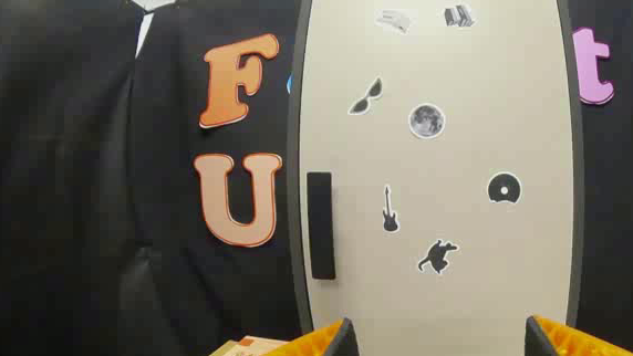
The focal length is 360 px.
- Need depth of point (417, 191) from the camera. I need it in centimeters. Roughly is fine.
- About 43 centimeters from the camera.
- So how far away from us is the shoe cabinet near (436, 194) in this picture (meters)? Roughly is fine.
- The depth is 0.42 meters.
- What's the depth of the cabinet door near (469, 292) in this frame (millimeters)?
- Close to 408 millimeters.
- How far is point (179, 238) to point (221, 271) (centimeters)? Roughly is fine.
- Around 18 centimeters.
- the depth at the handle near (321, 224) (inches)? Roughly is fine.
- It's 17 inches away.
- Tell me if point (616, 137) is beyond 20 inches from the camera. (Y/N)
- Y
